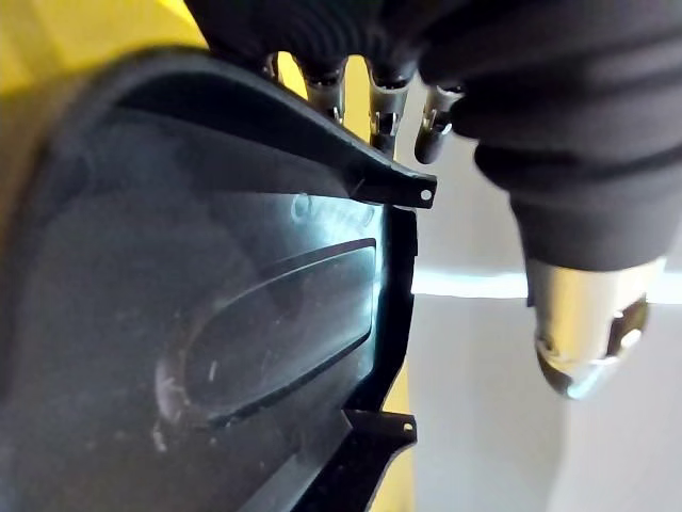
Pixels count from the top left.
Input: Find the distance between the surface at (x=566, y=181) and the camera.
A. 7.7 centimetres B. 4.4 centimetres
Output: A.
Input: Find the distance between the surface at (x=382, y=208) and the camera.
A. 9.6 centimetres B. 64.9 centimetres C. 34.4 centimetres D. 18.2 centimetres
Output: D.
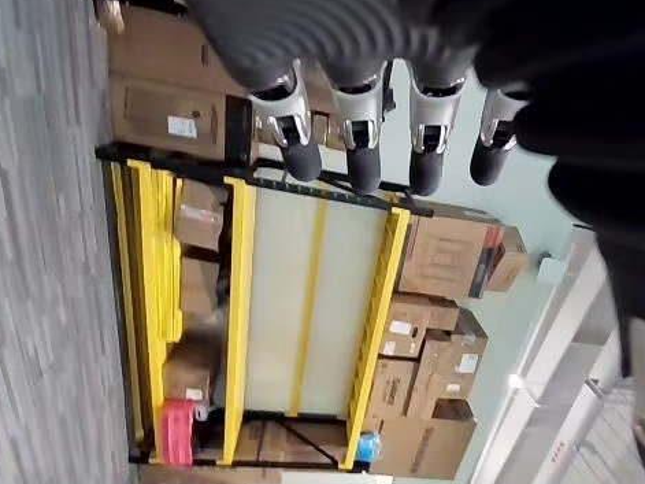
Input: Find the distance between the surface at (x=243, y=258) and the camera.
A. 91.7 centimetres B. 394.8 centimetres C. 190.3 centimetres D. 44.2 centimetres
Output: C.
Input: Find the distance between the surface at (x=477, y=70) and the camera.
A. 19.3 centimetres B. 31.2 centimetres C. 12.0 centimetres D. 7.4 centimetres
Output: D.
